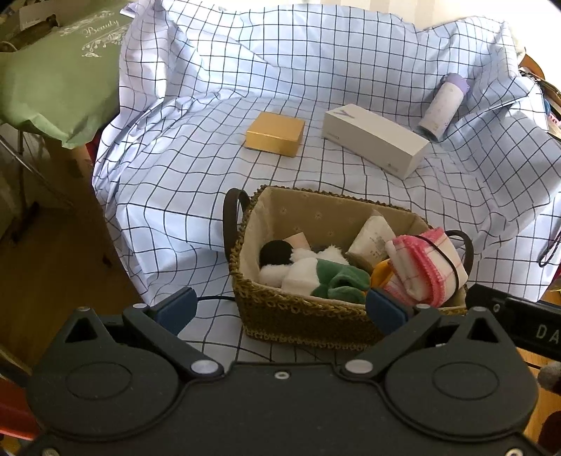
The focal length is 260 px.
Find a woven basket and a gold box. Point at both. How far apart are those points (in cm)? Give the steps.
Woven basket: pixel (302, 319), depth ≈ 19.5 cm
Gold box: pixel (275, 139), depth ≈ 39.6 cm
Gap in the image plane ≈ 21.4 cm
Depth gap = 39.6 - 19.5 = 20.1 cm
Straight-line distance = sqrt(gap in the image plane^2 + depth gap^2) = sqrt(21.4^2 + 20.1^2) = 29.4 cm
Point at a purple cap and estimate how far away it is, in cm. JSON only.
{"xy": [455, 82], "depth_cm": 44.0}
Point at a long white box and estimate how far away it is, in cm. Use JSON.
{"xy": [375, 140], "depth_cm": 38.9}
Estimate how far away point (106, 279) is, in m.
0.900
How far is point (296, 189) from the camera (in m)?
0.325
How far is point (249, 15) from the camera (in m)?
0.455
